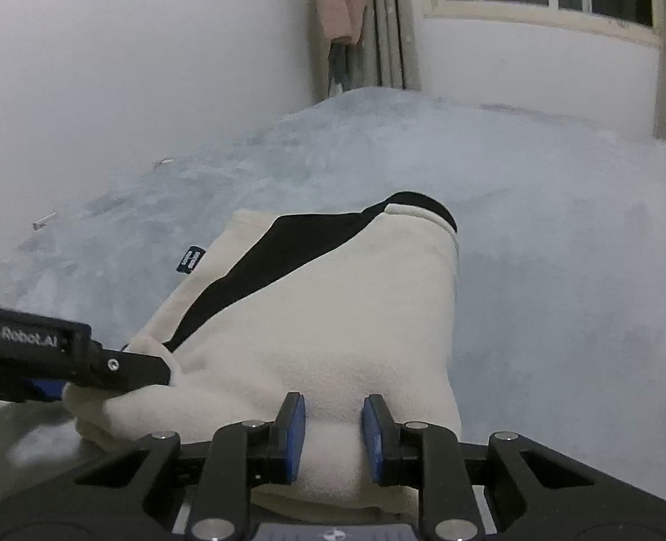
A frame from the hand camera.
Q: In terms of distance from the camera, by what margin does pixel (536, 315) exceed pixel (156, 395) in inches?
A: 3.8 inches.
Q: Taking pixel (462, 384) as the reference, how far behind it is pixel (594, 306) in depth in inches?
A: 2.0 inches.
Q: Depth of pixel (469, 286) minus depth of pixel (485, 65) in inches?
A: -67.7 inches.
